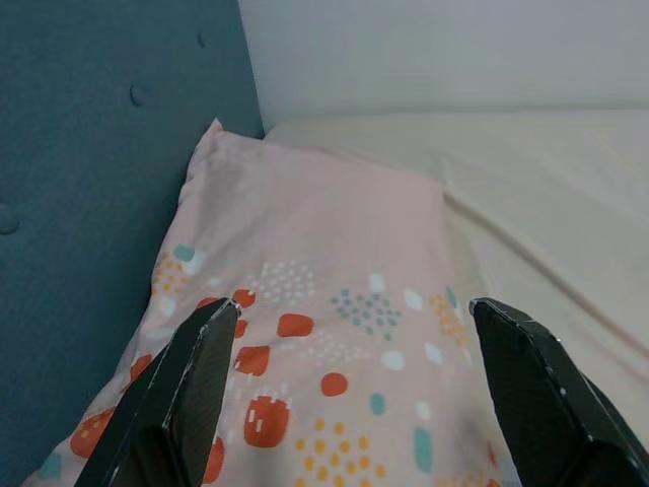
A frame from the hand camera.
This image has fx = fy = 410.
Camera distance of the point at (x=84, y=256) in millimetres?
370 millimeters.
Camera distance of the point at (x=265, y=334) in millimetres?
330 millimeters.
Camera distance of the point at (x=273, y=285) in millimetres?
377 millimeters.
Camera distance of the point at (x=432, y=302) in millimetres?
395 millimeters.
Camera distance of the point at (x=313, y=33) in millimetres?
803 millimeters.
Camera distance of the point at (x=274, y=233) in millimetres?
434 millimeters.
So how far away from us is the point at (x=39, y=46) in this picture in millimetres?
319 millimeters.
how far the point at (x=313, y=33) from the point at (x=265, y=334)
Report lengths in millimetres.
674 millimeters.
